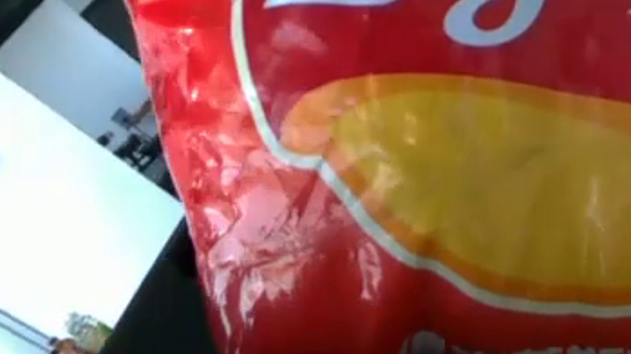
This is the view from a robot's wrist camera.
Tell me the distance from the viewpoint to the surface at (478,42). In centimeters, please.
5.9 cm
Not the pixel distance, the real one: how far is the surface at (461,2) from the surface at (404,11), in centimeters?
0.6 cm
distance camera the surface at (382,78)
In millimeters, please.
60 mm
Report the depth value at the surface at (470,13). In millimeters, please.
58 mm
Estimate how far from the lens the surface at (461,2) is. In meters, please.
0.058 m
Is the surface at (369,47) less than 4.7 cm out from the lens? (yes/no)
No
